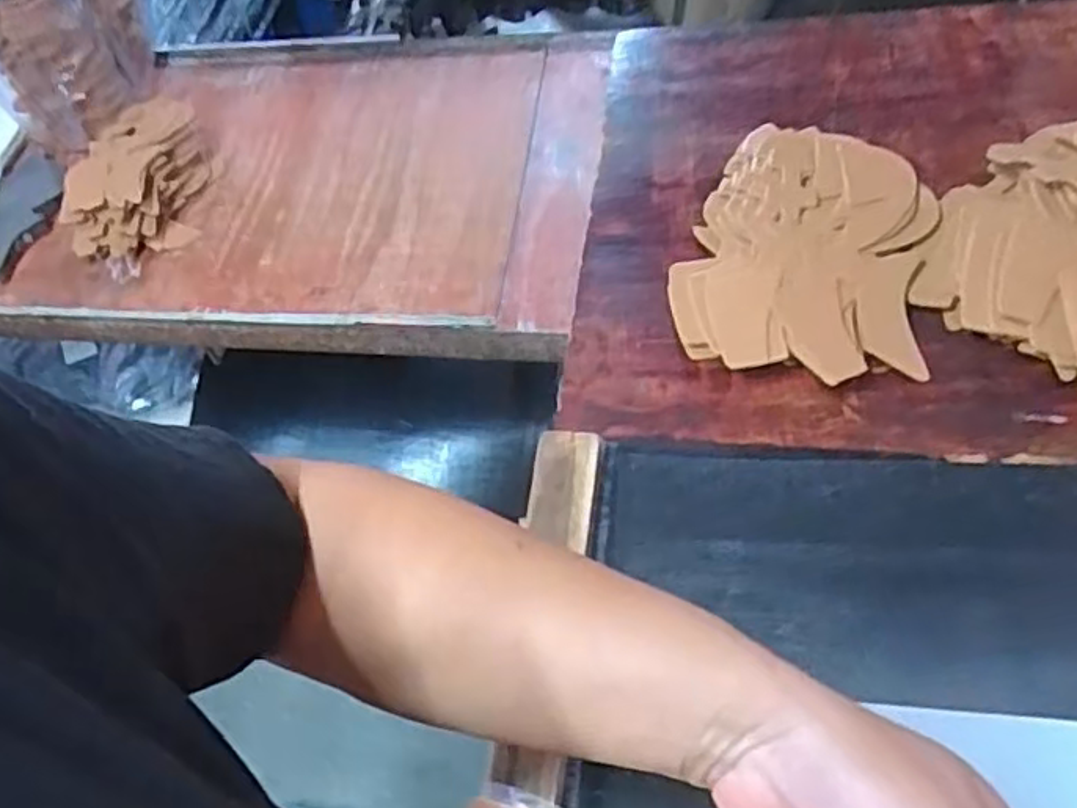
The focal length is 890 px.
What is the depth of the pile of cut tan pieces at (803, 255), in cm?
54.4
